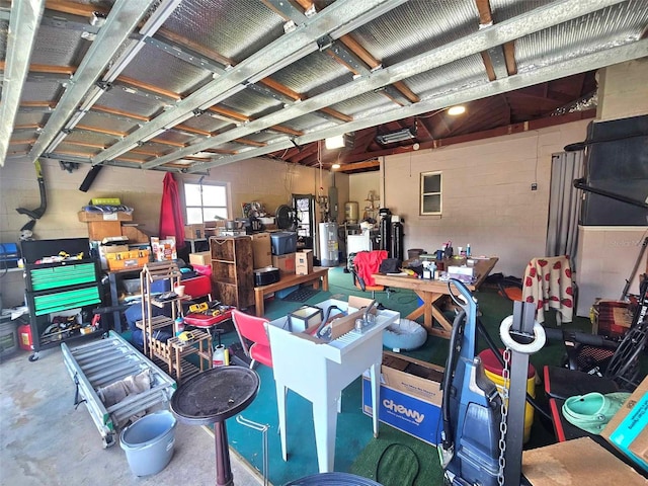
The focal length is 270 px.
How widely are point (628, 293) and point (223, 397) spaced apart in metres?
4.53

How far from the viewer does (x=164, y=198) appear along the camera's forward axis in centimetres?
478

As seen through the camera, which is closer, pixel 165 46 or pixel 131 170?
pixel 165 46

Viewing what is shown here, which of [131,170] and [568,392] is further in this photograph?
[131,170]

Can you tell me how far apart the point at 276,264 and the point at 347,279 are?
2.18 metres

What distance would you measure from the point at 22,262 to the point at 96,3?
3.49m

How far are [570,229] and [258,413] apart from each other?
606 centimetres

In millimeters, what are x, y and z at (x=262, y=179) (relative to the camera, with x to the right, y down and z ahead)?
(-1538, -1589, 6695)

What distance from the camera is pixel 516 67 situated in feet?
5.69

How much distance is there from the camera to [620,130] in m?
3.04

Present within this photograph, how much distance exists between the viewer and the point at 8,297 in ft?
11.4

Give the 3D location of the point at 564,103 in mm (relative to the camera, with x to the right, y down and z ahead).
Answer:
(4428, -2563, 4910)

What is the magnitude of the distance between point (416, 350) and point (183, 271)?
3182 millimetres

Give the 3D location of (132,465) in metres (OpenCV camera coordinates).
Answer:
(-1.12, 1.30, 1.56)

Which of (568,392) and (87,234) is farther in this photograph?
(87,234)

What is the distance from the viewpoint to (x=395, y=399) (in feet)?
6.07

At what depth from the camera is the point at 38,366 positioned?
286 cm

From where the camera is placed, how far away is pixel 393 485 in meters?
1.51

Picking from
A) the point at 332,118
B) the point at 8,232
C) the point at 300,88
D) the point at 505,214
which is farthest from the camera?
the point at 505,214

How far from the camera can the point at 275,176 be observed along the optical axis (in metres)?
7.04

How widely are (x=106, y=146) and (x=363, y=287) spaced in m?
3.78

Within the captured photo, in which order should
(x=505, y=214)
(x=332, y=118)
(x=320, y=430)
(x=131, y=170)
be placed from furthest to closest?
(x=505, y=214), (x=131, y=170), (x=332, y=118), (x=320, y=430)

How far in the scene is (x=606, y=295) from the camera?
3.41 m
